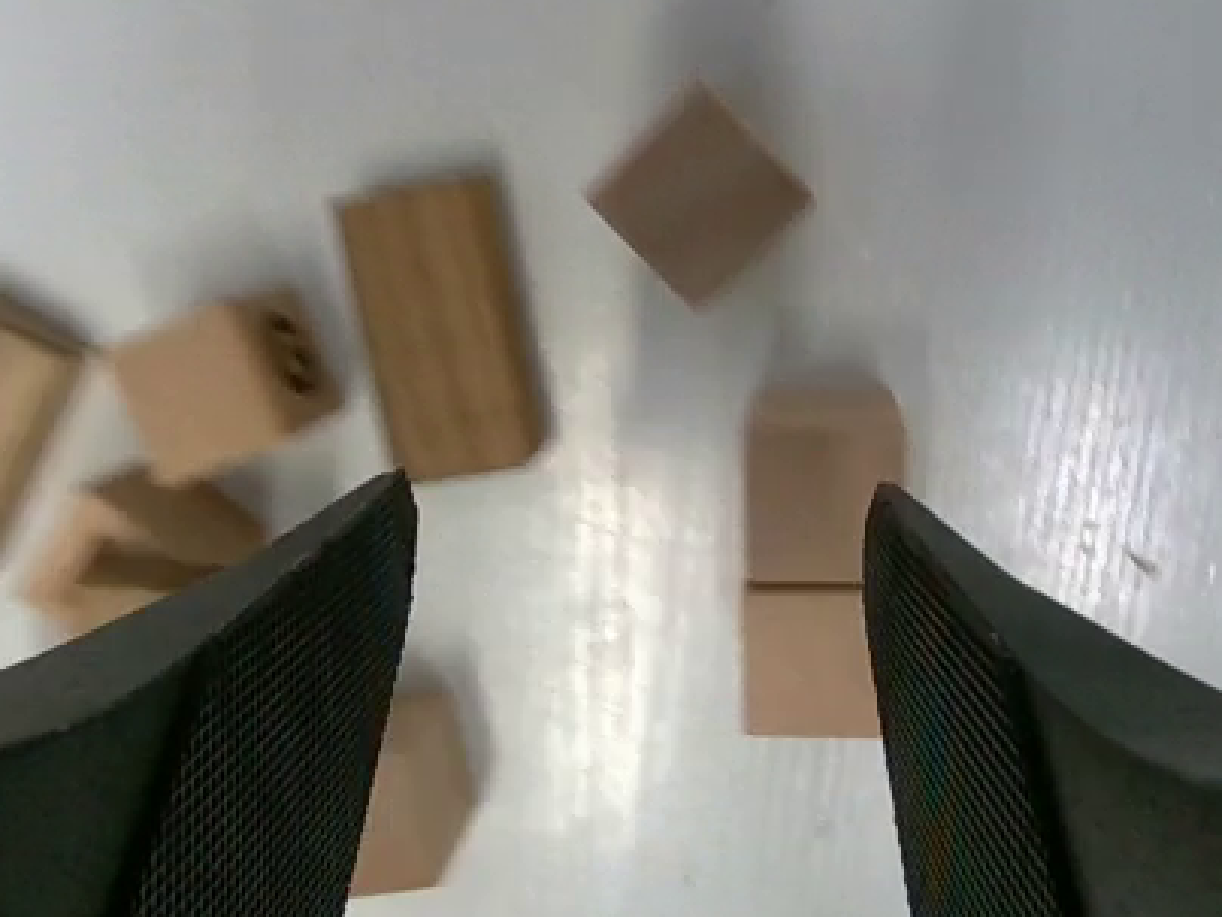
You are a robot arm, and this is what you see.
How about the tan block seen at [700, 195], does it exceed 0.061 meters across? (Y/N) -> N.
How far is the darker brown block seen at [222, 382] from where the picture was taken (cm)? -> It's 22.6 centimeters away.
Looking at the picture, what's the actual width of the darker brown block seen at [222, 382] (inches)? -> Around 1.5 inches across.
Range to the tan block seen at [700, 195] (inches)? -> The tan block seen at [700, 195] sits about 8.3 inches away.
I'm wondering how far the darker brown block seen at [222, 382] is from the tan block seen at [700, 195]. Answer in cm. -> It comes to 9.8 centimeters.
